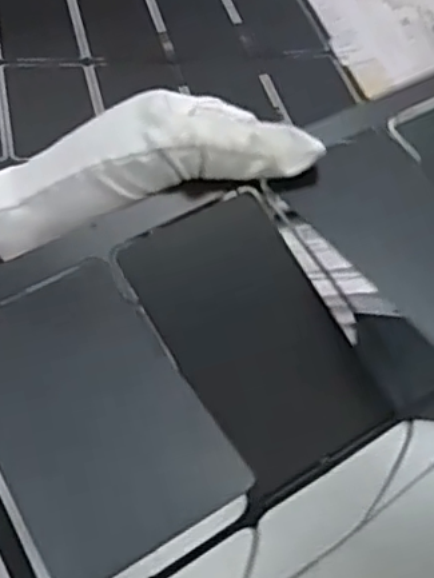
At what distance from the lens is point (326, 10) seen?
0.571 meters

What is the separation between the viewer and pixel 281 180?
0.890 feet

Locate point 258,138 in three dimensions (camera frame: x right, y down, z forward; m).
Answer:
(0.014, -0.052, 0.267)

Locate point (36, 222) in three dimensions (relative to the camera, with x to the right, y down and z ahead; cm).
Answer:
(-6.4, -2.4, 27.6)

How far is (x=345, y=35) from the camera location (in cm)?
56.5

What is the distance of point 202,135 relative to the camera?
0.259m

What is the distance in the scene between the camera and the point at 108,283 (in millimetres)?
251

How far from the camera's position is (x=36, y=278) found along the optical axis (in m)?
0.244

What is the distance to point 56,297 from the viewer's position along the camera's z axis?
247 millimetres

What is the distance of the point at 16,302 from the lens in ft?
0.796

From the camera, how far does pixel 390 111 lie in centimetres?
29.7
